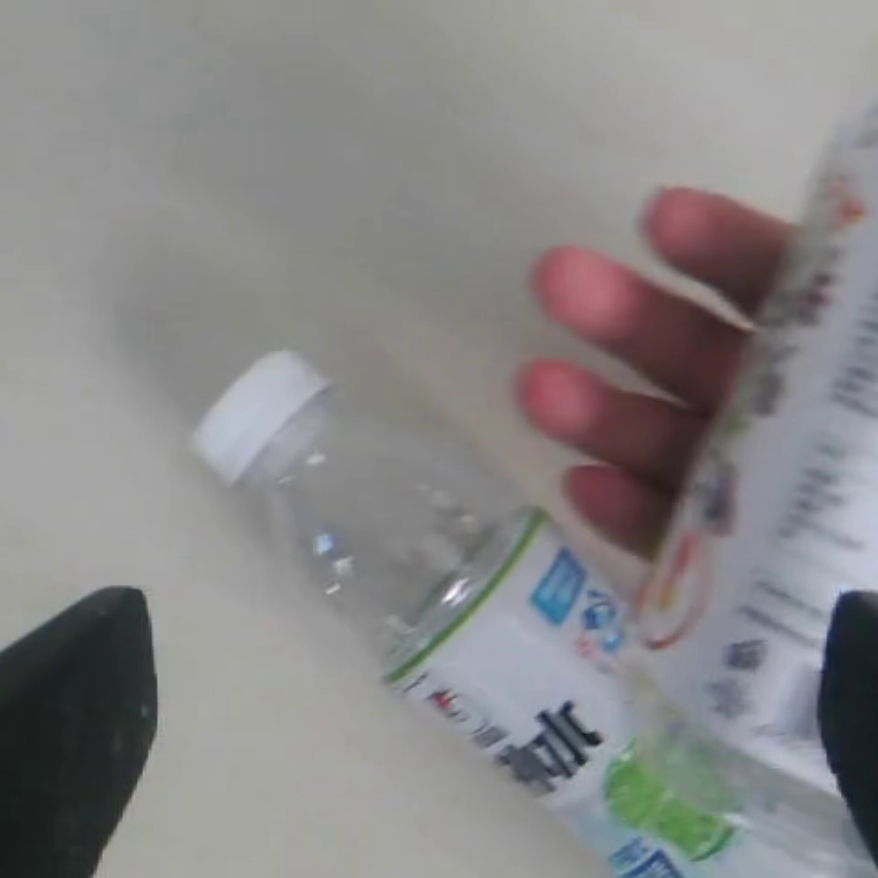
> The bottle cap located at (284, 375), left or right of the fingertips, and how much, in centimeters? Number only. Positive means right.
-5.8
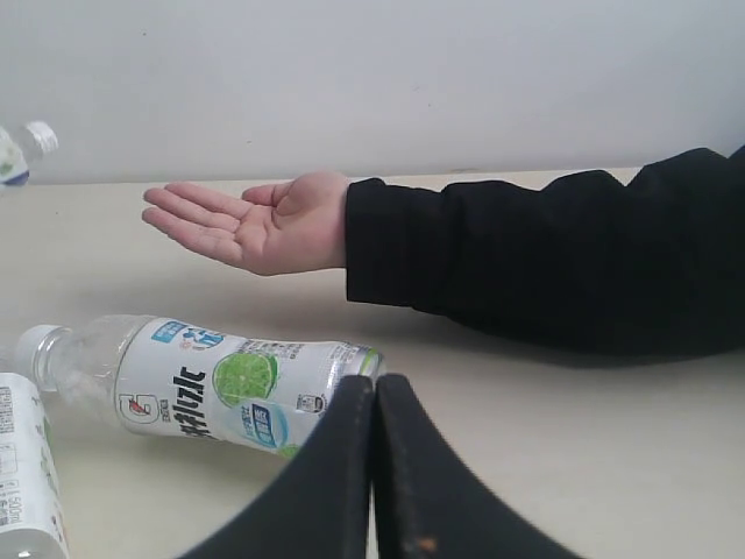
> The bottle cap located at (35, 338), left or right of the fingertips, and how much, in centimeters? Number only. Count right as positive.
-20.2
